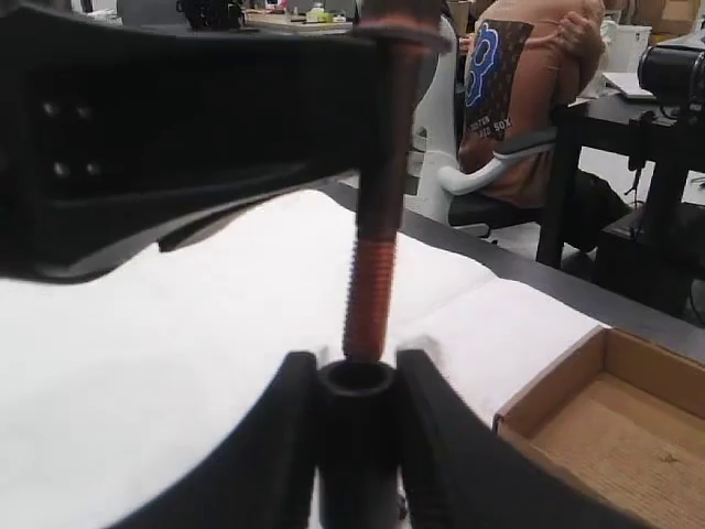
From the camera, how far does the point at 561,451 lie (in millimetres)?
376

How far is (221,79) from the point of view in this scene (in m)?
0.11

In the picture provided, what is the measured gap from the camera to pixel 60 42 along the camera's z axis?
0.11 metres

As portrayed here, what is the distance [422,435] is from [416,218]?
26.16 inches

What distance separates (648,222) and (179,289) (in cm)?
145.0

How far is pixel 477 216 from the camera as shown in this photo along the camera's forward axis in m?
1.60

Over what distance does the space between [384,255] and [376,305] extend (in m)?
0.01

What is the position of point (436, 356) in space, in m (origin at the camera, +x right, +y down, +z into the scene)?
(0.072, 0.101, 0.470)

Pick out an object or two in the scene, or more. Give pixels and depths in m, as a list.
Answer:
- open box (616,409): 0.413 m
- black sleeve (356,388): 0.106 m

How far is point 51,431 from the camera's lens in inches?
15.44

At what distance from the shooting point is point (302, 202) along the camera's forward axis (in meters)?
0.79

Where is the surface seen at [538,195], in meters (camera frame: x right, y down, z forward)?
(0.534, -0.131, 1.567)

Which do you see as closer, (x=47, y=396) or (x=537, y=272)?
(x=47, y=396)

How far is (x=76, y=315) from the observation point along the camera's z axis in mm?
527

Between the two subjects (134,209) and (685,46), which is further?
(685,46)

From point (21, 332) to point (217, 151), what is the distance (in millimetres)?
489

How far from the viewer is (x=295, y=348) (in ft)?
1.57

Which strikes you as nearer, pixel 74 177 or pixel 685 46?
pixel 74 177
